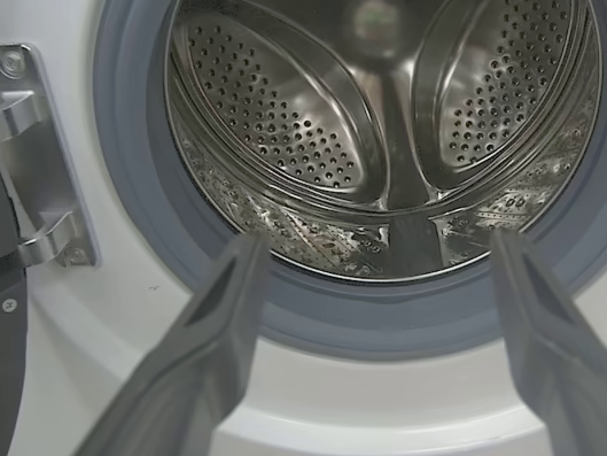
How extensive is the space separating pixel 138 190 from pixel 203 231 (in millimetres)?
61

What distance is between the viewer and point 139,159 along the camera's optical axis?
358mm

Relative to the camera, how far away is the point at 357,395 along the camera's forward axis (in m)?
0.439

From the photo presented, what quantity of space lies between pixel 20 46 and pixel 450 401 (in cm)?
37.2

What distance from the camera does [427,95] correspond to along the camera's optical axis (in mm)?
708

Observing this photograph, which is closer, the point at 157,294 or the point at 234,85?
the point at 157,294

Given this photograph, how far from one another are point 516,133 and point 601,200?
0.401m

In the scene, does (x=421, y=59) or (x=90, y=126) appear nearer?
(x=90, y=126)

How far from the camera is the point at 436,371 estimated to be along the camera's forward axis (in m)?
0.421

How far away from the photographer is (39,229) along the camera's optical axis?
38.1 centimetres

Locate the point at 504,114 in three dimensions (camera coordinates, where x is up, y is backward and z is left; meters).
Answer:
(0.150, -0.713, -0.262)

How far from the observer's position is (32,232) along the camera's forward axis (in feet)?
1.239

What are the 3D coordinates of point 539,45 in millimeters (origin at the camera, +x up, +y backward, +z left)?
(229, -666, -293)

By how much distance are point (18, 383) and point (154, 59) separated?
208 mm

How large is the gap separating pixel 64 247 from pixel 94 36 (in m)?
0.142

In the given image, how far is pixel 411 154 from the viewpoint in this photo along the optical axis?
749mm

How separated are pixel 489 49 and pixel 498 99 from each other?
6.6cm

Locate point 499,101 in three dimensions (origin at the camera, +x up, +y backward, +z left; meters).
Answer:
(0.165, -0.704, -0.253)

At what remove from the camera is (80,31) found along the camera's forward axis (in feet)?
1.061

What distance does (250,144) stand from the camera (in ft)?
2.512

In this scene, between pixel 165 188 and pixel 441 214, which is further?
pixel 441 214
